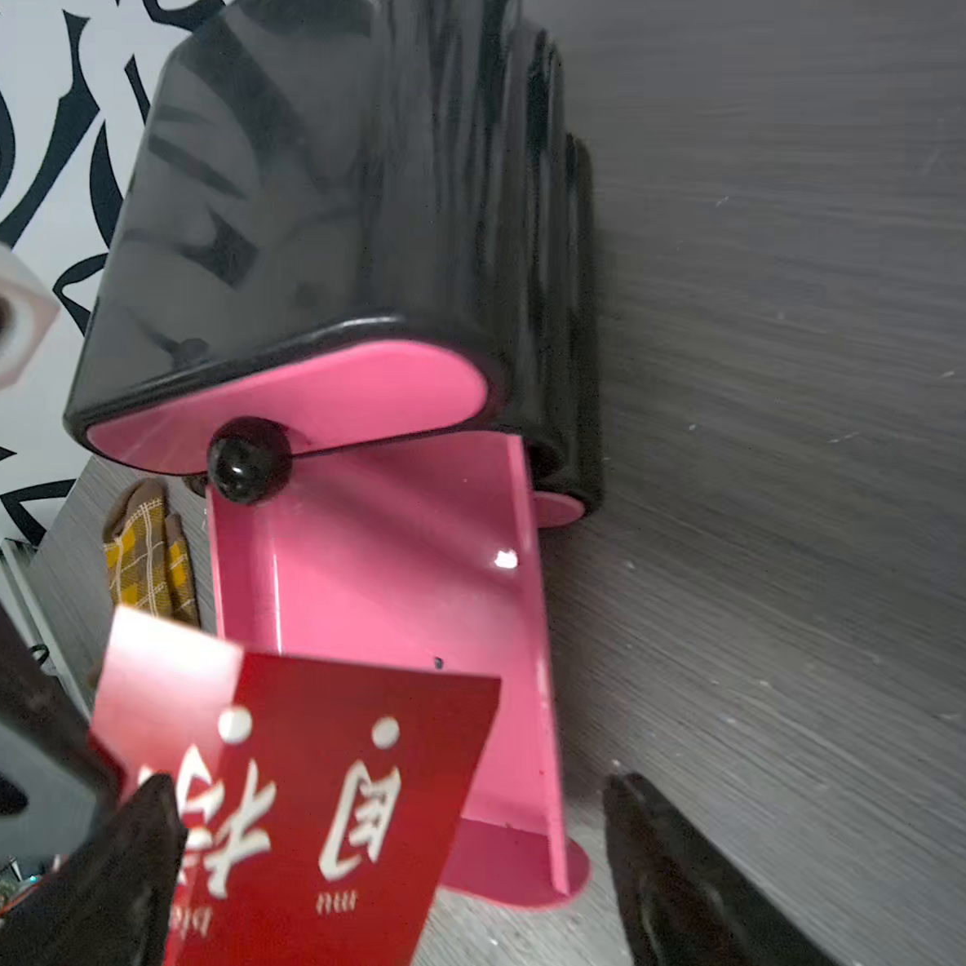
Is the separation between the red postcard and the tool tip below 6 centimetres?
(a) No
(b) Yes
b

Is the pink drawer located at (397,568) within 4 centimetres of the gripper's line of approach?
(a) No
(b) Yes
a

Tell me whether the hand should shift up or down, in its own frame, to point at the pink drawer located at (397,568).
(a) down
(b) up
a

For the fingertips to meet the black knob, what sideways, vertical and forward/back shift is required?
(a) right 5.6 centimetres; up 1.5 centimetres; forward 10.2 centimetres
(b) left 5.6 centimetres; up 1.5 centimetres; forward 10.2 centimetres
b

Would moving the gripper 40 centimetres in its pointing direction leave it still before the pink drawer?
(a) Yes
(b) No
b

